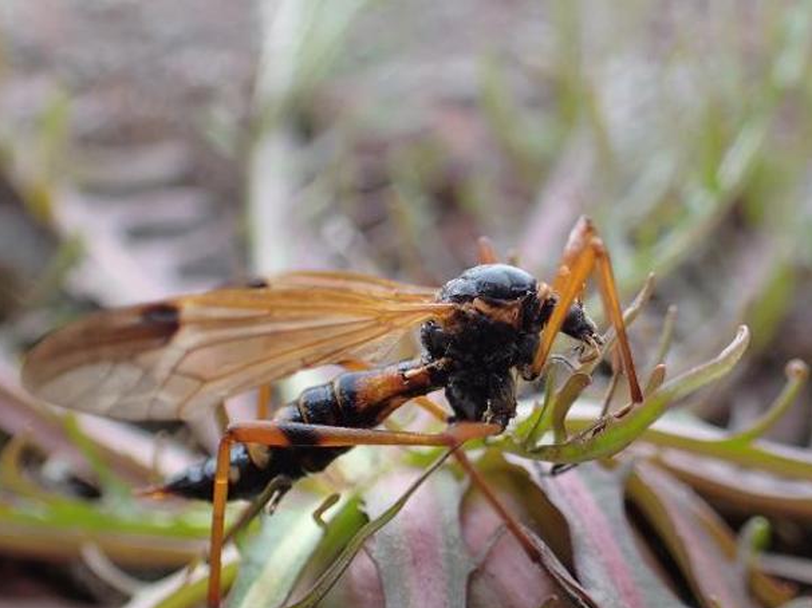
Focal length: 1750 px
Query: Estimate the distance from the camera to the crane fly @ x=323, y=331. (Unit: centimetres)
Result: Around 7 centimetres
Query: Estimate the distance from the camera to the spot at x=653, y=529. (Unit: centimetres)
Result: Around 7 centimetres
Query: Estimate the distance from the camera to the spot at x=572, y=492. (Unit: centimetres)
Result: Around 7 centimetres
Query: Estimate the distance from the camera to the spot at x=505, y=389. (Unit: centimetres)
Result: Around 7 centimetres
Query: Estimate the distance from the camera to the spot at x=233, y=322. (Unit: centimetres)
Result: Around 7 centimetres
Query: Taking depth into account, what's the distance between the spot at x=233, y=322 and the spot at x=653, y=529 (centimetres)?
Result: Around 2 centimetres
